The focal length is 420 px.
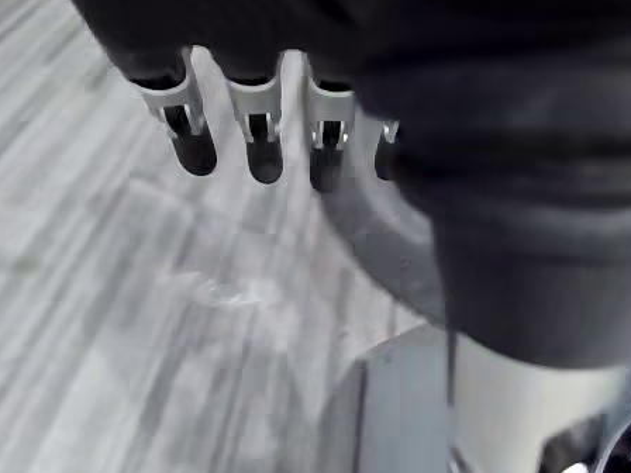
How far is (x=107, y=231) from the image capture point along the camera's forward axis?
0.56 meters

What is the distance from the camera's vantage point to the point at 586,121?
6.7 centimetres

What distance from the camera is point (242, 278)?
2.109 ft

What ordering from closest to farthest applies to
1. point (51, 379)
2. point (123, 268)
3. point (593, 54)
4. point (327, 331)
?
point (593, 54), point (51, 379), point (123, 268), point (327, 331)

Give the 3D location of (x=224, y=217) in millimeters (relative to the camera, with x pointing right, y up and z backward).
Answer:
(-146, 30, -678)

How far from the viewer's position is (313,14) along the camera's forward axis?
0.06 m

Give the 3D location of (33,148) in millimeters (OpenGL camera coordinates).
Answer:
(-370, 115, -561)

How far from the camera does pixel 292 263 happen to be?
708 millimetres

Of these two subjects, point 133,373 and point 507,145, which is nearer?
point 507,145

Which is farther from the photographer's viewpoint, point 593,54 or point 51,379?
point 51,379

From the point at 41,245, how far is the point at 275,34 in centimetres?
55.2

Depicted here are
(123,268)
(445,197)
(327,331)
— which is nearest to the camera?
(445,197)

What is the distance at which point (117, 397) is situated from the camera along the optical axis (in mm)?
477

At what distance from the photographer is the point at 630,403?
0.37 metres

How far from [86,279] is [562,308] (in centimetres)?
54.4

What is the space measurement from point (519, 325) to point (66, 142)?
646mm

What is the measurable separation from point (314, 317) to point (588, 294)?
61.0 cm

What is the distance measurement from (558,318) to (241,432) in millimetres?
518

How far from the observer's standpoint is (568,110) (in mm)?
67

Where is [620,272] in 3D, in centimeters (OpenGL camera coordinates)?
(5.9, -0.7, -8.2)

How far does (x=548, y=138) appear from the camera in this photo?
0.230 feet

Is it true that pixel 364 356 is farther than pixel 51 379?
Yes

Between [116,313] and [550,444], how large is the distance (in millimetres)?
505
